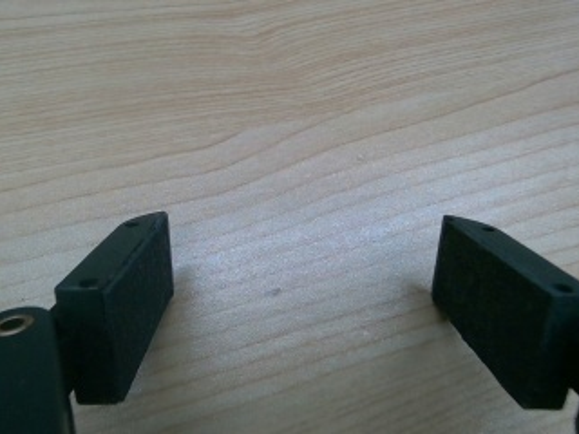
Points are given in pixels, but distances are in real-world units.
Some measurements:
From the spot at <494, 89> to the spot at <118, 387> it is 159 mm.
As far as I can tell, the spot at <275, 389> is 104 mm from the camera.
Seen from the camera, the spot at <335, 78> lies at a depth of 152 mm.
Of the spot at <118, 387> and the spot at <442, 132>, nearest the camera position is the spot at <118, 387>.
The camera sees the spot at <549, 255> at a depth of 125 mm.
The photo places the spot at <494, 89> at a depth of 154 mm.
The spot at <295, 125> lies at roughly 141 mm from the camera.
